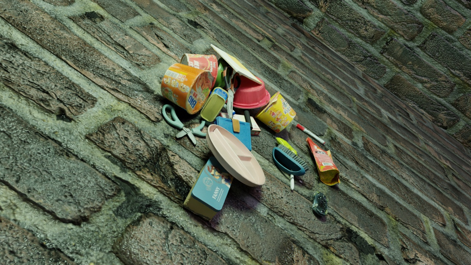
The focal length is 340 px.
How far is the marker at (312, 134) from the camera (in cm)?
146.7
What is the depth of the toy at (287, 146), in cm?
124.4
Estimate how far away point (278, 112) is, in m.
1.26
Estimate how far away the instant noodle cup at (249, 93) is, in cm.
129.9
